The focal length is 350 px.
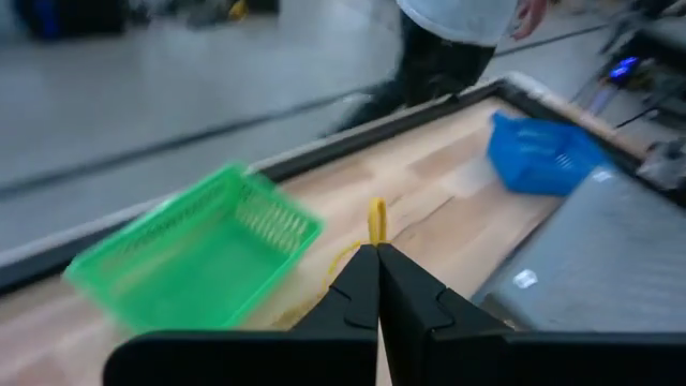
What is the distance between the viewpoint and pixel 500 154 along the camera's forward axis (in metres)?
0.498

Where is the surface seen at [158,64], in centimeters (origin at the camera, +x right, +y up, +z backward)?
(-113.9, 79.5, -208.5)

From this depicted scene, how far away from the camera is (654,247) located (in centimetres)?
24.9

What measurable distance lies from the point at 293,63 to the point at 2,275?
7.870 ft

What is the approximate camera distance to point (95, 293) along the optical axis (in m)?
0.223

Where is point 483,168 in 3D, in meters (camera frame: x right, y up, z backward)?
(0.204, 0.040, -0.513)

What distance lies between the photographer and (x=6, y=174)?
132.9 cm

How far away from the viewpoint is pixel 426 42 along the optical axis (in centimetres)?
66.7

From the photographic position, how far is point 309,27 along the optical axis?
2935 mm

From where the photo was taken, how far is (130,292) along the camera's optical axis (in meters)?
0.275

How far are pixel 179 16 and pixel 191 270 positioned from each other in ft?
9.377

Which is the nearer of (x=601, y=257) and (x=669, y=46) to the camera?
(x=601, y=257)

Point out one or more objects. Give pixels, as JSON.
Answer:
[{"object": "thin tan rubber band", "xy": [374, 227]}]

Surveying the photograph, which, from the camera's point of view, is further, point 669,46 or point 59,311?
point 669,46

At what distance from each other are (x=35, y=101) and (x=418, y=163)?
1.997 metres

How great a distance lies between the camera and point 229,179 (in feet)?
1.059

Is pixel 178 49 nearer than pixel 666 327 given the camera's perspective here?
No

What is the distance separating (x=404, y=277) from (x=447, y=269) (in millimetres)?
307
